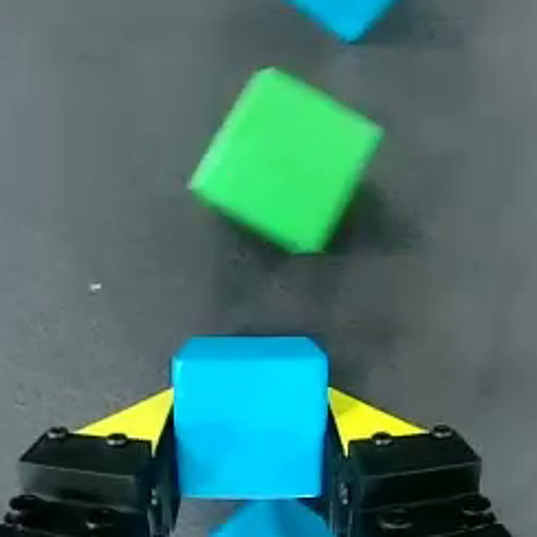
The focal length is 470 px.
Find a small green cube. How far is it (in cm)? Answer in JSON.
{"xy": [289, 152], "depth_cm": 9.5}
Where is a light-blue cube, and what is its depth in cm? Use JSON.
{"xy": [249, 395], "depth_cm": 8.2}
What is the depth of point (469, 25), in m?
0.132
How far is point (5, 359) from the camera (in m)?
0.116
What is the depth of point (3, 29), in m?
0.122
